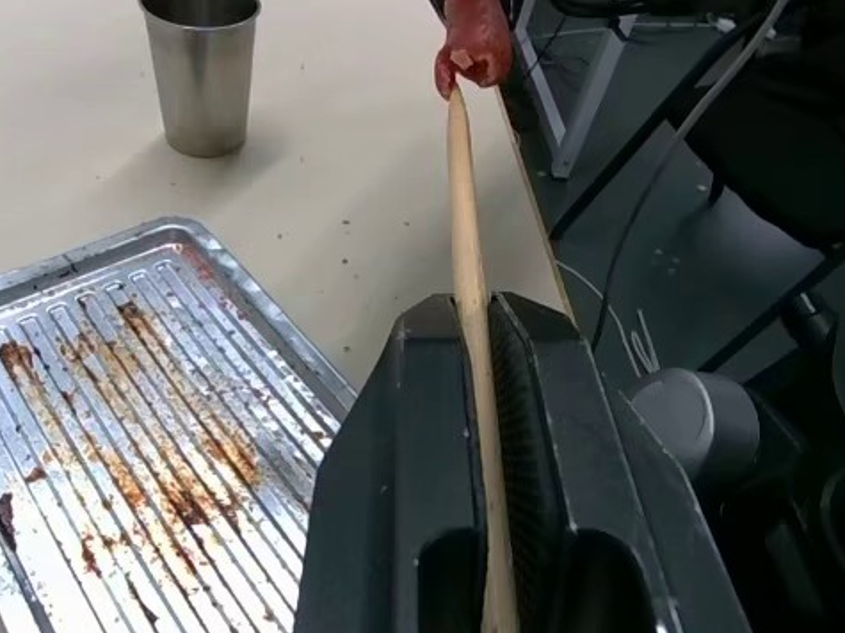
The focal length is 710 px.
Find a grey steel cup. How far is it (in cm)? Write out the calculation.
Location: (198, 64)
Endpoints: (153, 66), (251, 66)
Span in the image = 251 - 153 = 98 px
Actual span ≈ 5.0 cm
Distance from the camera = focal length * actual span / span in the image = 710 * 5.0 / 98 = 36.2 cm
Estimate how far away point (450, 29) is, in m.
0.17
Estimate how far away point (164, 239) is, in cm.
32.3
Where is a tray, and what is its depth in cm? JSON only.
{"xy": [70, 429], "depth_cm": 25.2}
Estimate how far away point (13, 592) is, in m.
0.21
